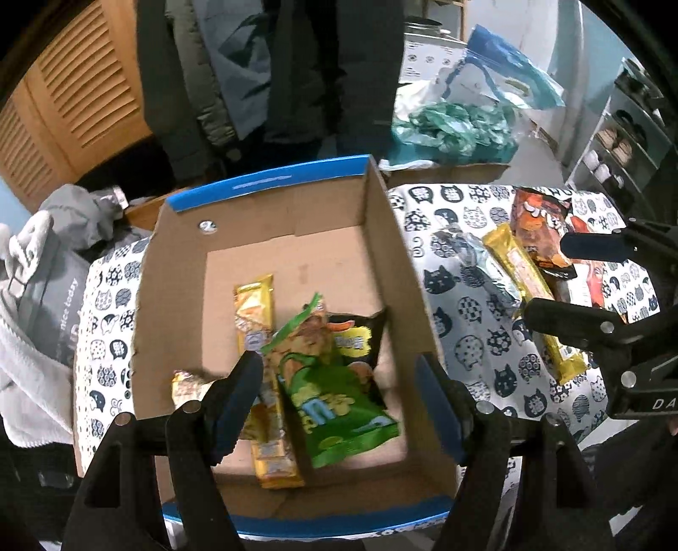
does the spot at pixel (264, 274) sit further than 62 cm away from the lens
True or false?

False

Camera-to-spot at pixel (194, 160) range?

About 45.0 cm from the camera.

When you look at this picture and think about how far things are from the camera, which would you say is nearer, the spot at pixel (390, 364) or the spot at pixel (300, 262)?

The nearer one is the spot at pixel (390, 364).

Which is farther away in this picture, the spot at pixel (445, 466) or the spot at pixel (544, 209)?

the spot at pixel (544, 209)

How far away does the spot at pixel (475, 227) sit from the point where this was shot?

Estimated at 32.6 cm.

